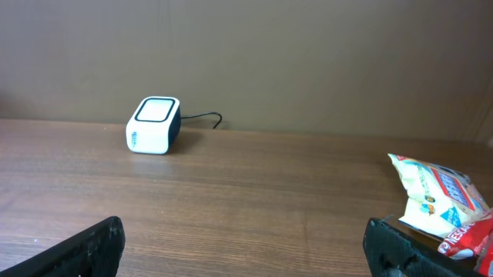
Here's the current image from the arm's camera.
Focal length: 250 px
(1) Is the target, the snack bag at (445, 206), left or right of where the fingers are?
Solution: right
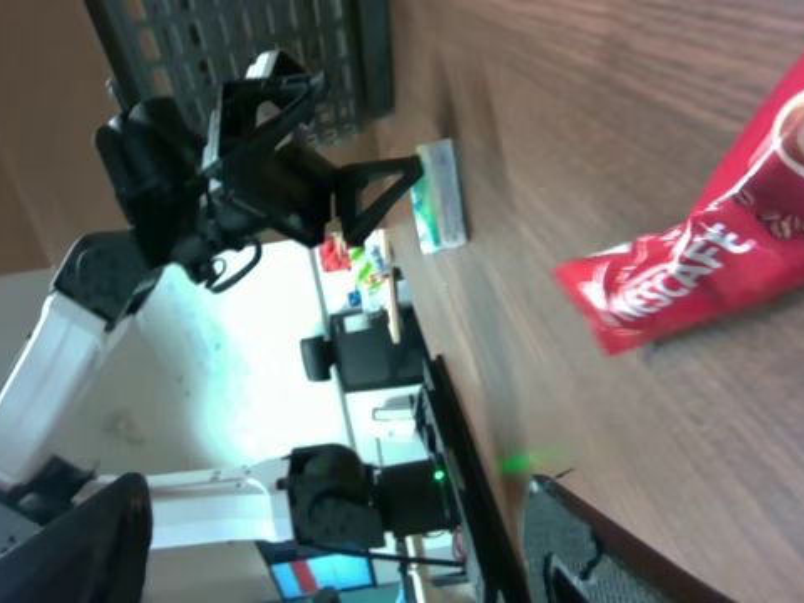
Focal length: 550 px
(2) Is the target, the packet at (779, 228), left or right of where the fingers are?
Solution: right
